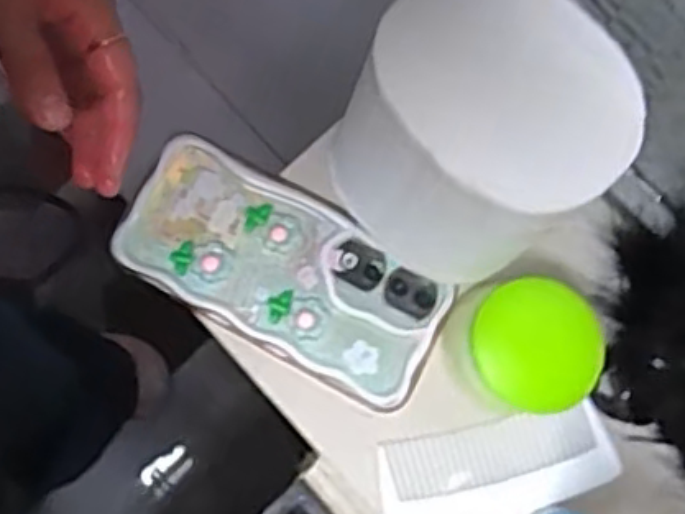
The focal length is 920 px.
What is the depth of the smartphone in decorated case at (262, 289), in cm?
46.4
